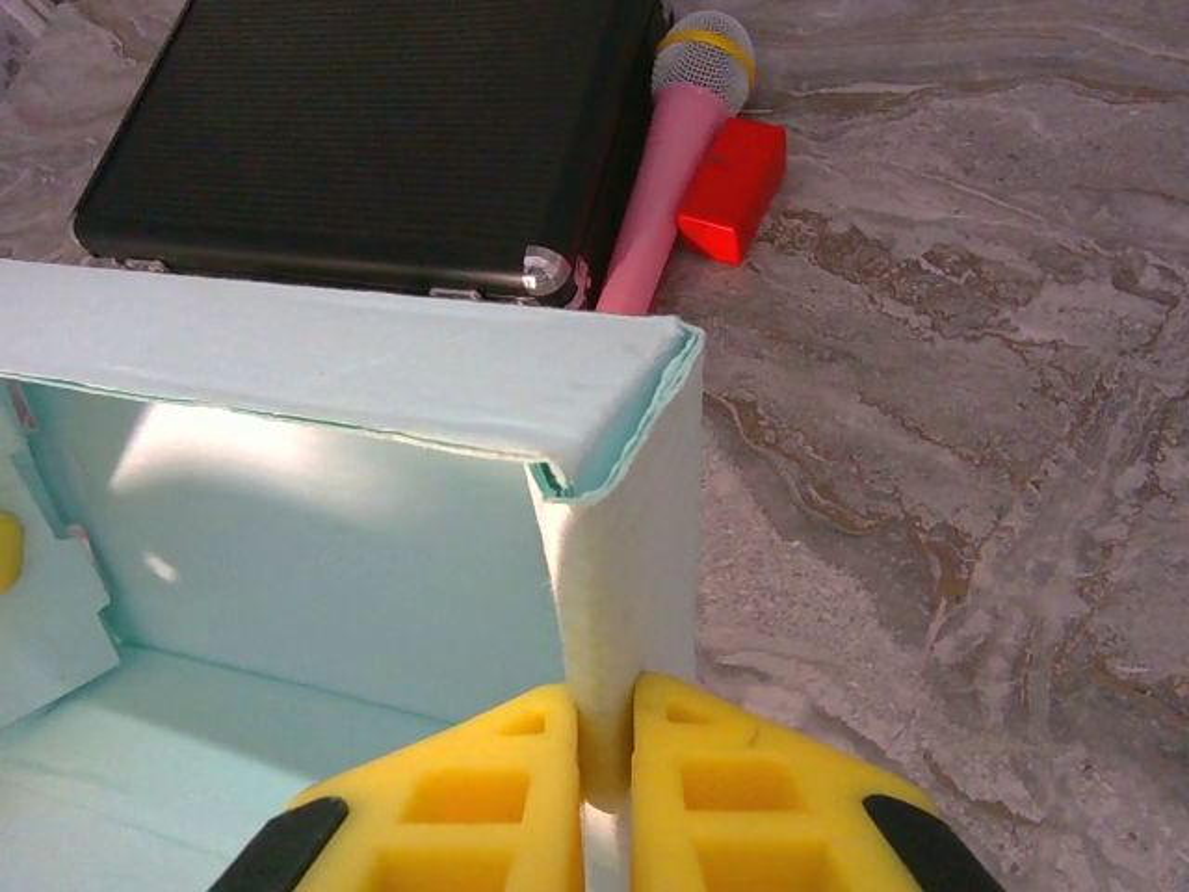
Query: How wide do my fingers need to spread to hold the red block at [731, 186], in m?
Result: I'd put it at 0.039 m.
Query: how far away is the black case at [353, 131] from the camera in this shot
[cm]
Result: About 35.9 cm.
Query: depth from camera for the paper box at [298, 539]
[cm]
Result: It's roughly 14.6 cm from the lens.
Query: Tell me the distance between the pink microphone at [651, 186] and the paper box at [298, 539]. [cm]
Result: 25.7 cm or so.
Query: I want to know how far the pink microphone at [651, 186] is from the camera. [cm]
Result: Close to 34.3 cm.
